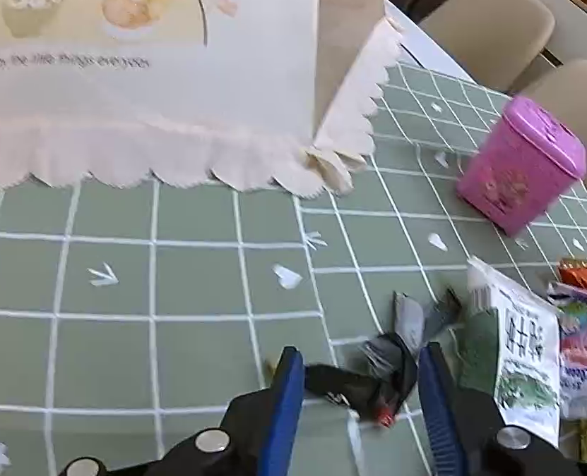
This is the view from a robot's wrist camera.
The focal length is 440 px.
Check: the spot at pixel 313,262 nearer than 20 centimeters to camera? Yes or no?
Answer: No.
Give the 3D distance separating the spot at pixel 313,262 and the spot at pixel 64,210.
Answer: Around 15.1 centimeters, point to point.
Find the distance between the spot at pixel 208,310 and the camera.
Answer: Somewhere near 21.5 centimeters.
